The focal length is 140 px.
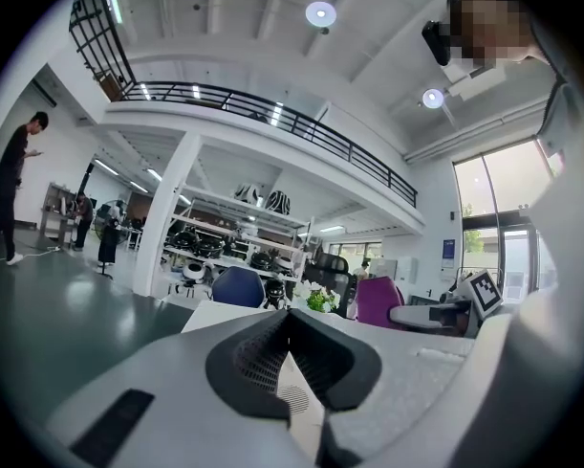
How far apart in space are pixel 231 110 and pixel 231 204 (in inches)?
69.34

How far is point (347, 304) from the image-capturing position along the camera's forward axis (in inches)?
49.14

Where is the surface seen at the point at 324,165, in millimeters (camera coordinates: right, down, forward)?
(520, -1099, 2155)

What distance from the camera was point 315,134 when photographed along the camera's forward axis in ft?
8.137

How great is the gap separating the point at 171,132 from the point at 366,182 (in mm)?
3311

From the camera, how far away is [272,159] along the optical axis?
196.6 cm

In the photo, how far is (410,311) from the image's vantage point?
0.163 metres

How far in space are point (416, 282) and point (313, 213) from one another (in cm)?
335.8

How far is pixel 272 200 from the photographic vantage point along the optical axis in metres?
2.015

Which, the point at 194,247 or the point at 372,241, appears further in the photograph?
the point at 372,241

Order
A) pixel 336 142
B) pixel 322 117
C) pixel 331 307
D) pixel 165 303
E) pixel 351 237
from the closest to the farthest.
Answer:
pixel 331 307 < pixel 165 303 < pixel 336 142 < pixel 322 117 < pixel 351 237

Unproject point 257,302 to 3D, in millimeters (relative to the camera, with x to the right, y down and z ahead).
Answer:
(-281, 568, 1101)

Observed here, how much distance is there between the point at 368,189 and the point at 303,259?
1.756 metres

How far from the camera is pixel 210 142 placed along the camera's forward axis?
5.756 feet

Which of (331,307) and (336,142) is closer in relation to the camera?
(331,307)

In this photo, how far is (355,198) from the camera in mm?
2473

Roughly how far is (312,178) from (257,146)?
96.5 centimetres

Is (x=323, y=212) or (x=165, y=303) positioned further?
(x=323, y=212)

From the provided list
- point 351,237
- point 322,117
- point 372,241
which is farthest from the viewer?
point 351,237

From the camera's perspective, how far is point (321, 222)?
430.2 centimetres

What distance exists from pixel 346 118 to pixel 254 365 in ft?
14.683

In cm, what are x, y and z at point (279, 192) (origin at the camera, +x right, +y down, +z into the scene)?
(-18.1, -60.5, 207.0)

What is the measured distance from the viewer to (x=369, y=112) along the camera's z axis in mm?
3096
